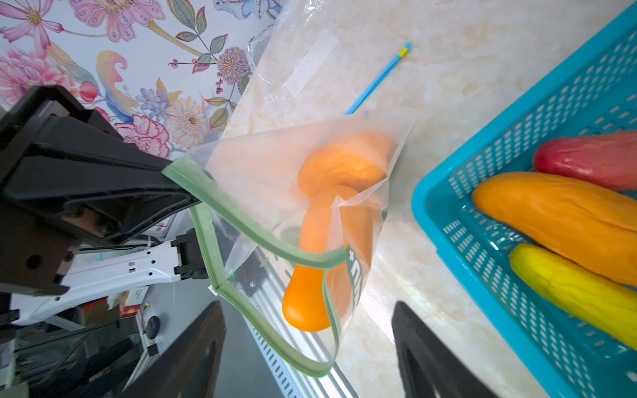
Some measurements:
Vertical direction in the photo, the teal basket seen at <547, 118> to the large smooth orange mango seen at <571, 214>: down.
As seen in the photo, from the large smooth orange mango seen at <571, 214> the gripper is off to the left.
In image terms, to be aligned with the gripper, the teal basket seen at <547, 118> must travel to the left.
